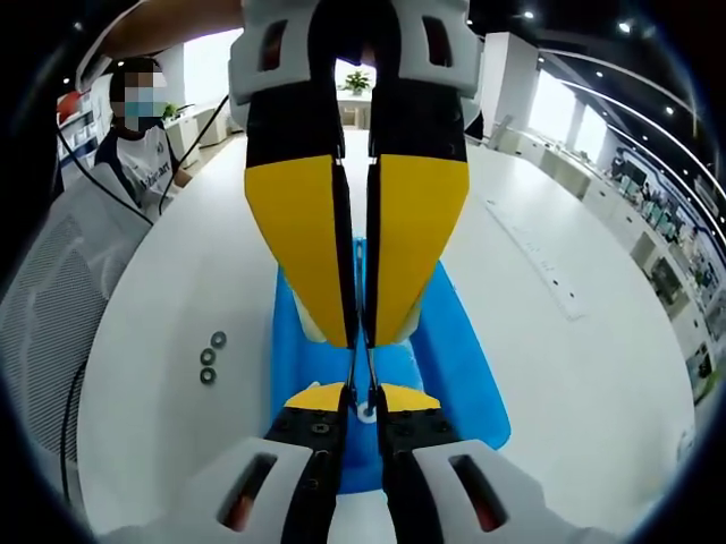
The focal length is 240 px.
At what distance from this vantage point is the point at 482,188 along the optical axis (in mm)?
430

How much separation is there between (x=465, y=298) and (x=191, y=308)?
27.1 cm

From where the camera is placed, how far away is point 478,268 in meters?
0.259

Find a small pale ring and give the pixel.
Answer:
[368,413]

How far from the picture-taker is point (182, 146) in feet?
6.944

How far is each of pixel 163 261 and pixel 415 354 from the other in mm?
306

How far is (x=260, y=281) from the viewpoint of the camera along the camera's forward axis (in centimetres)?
21.8

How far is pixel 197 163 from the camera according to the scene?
2467mm

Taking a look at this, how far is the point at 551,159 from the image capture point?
1.876m

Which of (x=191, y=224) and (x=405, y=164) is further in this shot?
(x=191, y=224)

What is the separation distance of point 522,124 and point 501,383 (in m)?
4.498

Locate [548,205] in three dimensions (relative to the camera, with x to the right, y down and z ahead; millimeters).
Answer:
(454, -179, 448)

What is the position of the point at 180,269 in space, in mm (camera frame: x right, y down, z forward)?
(-212, -10, 218)

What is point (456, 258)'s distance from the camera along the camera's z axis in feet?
0.872

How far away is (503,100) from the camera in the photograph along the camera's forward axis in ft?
8.354

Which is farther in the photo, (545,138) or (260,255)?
(545,138)

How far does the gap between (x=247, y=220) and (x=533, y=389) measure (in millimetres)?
376

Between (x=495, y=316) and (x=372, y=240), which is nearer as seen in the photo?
(x=372, y=240)
